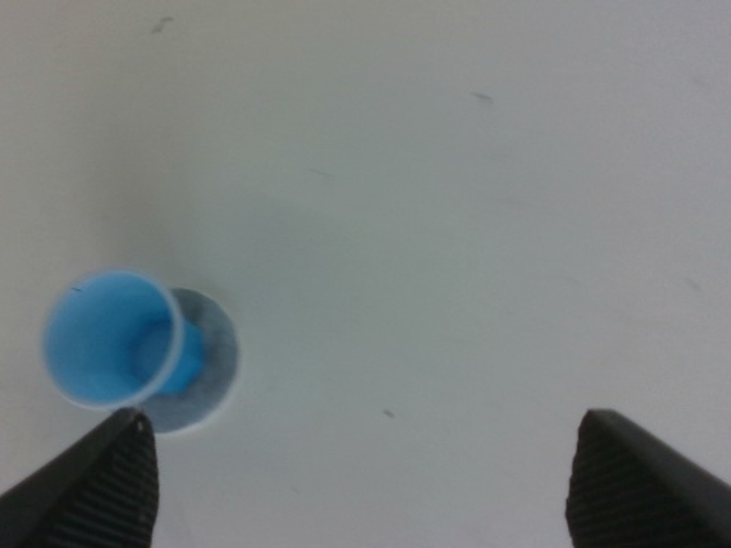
Input: How far sideways must you move the gripper to be aligned with the cup located at (118, 341) (centimetres)? Tell me briefly.
Output: 12.6 centimeters to the left.
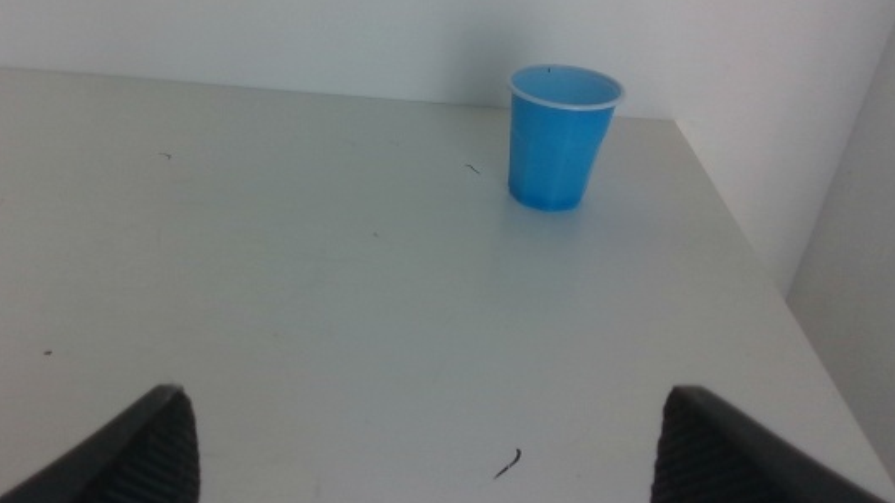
Input: How far sideways must you move the gripper to be aligned with the cup (centimetres)? Tell me briefly.
Output: 9.4 centimeters to the right.
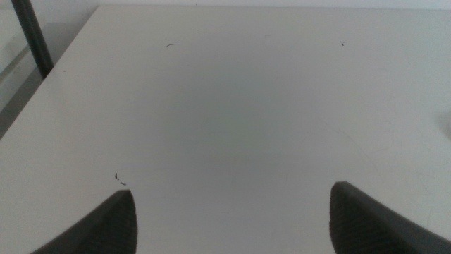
Input: How far sideways must you move the gripper to be aligned with the dark pole located at (32, 35) (centimetres)? Tell me briefly.
Output: 23.2 centimeters to the left.
